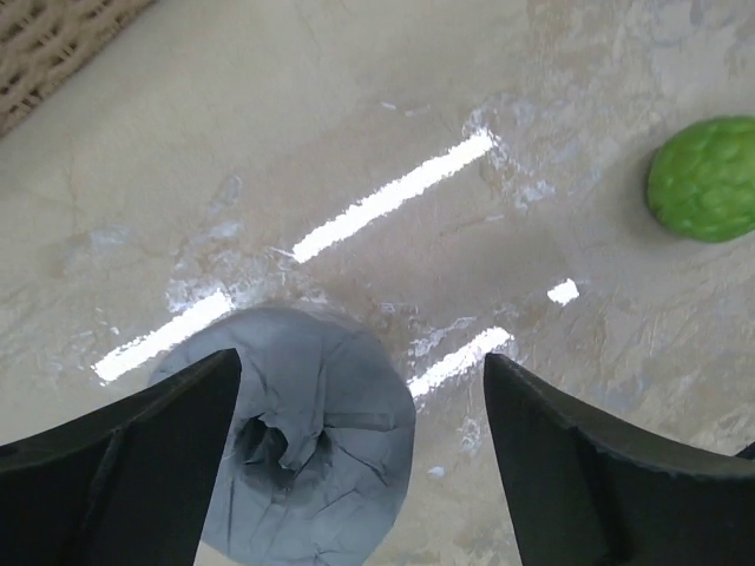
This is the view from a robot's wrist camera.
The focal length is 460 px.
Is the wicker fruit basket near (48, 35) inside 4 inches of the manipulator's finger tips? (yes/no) no
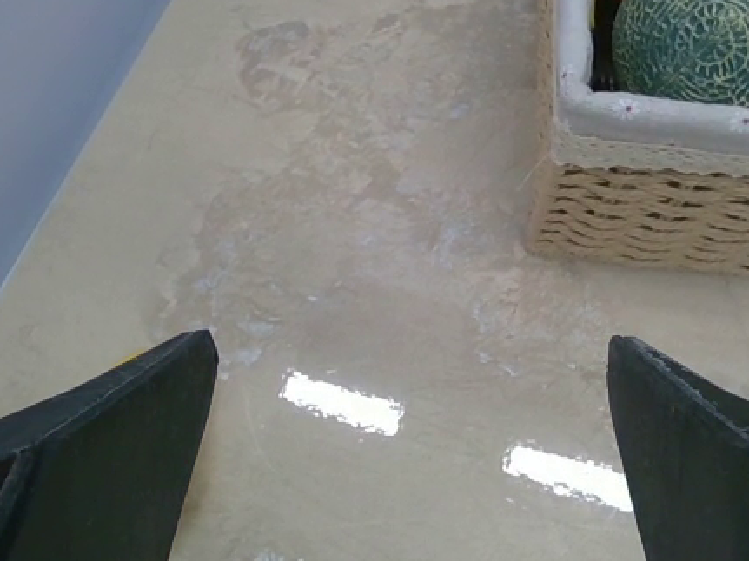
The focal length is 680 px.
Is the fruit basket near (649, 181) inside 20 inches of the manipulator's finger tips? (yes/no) yes
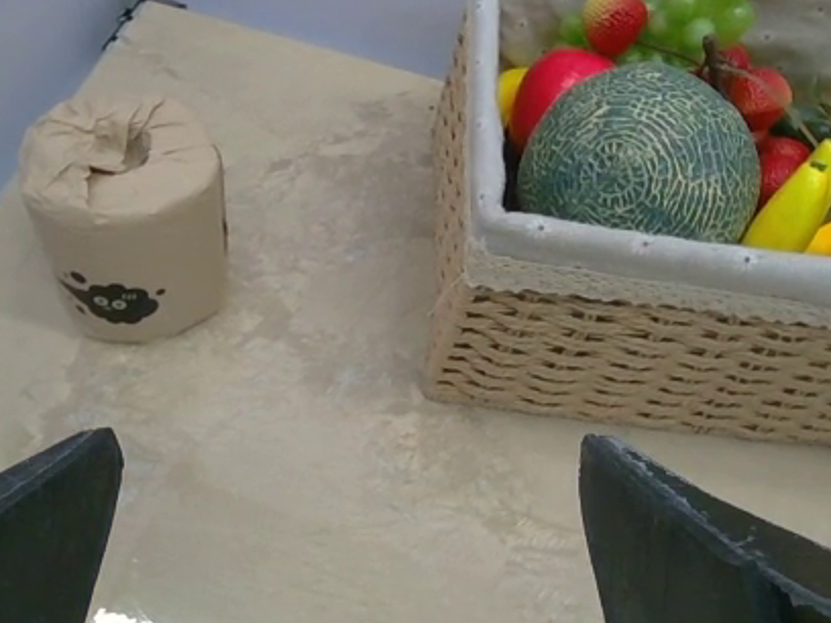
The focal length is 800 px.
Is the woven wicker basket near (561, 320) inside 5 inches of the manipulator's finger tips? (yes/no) no
